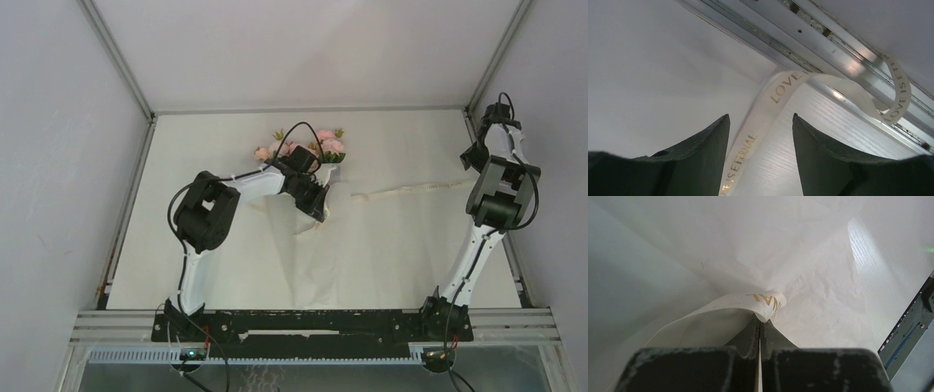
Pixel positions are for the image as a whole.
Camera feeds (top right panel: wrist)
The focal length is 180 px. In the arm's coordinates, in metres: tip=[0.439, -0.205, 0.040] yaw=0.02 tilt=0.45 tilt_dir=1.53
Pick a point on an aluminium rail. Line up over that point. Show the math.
Aluminium rail: at (832, 45)
Spot straight below the gripper: (759, 99)
Gap right in the picture: about 0.068 m
Gap up in the picture: about 0.054 m
Picture right, in the arm's axes = (cos(yaw), sin(yaw)) = (cos(0.02), sin(0.02)) = (1.000, 0.020)
Picture up, in the arm's axes = (-sin(yaw), cos(yaw)) = (-0.020, 1.000)
Move = gap right * picture right + gap up * picture up = 0.068 * (1.000, 0.020) + 0.054 * (-0.020, 1.000) = (0.067, 0.055) m
New position = tip + move = (0.439, -0.205) + (0.067, 0.055) = (0.506, -0.150) m
Distance to move = sqrt(0.067^2 + 0.055^2) = 0.087 m
Lined up before moving (within 0.02 m)? 0.087 >= 0.02, so no
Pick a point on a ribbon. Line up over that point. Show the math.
Ribbon: at (784, 87)
Spot straight below the gripper: (759, 99)
Gap right in the picture: about 0.024 m
Gap up in the picture: about 0.014 m
Picture right, in the arm's axes = (cos(yaw), sin(yaw)) = (cos(0.02), sin(0.02)) = (1.000, 0.020)
Picture up, in the arm's axes = (-sin(yaw), cos(yaw)) = (-0.020, 1.000)
Move = gap right * picture right + gap up * picture up = 0.024 * (1.000, 0.020) + 0.014 * (-0.020, 1.000) = (0.024, 0.014) m
New position = tip + move = (0.439, -0.205) + (0.024, 0.014) = (0.463, -0.191) m
Distance to move = sqrt(0.024^2 + 0.014^2) = 0.028 m
Lined up before moving (within 0.02 m)? 0.028 >= 0.02, so no
